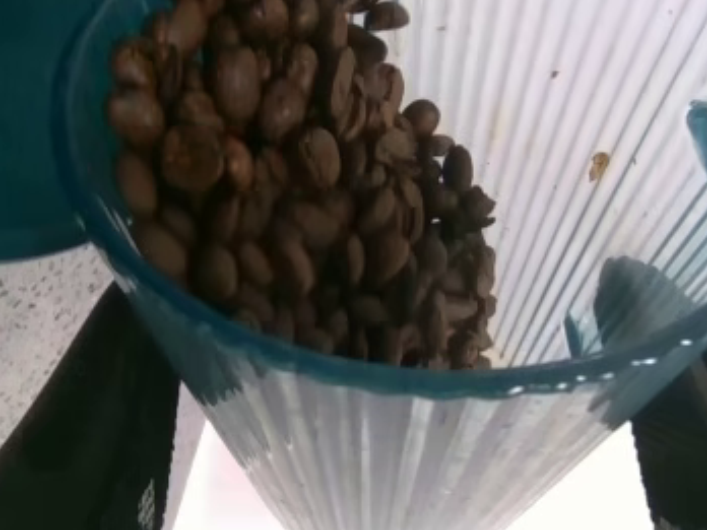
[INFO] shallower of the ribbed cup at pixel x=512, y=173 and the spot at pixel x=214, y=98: The spot at pixel x=214, y=98.
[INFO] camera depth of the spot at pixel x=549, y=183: 13 centimetres.
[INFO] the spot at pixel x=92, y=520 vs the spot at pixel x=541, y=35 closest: The spot at pixel x=92, y=520.
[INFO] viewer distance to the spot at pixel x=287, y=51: 11 centimetres.
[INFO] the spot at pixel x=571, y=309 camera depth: 13 centimetres.
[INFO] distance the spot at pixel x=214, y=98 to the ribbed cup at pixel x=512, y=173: 6 centimetres.
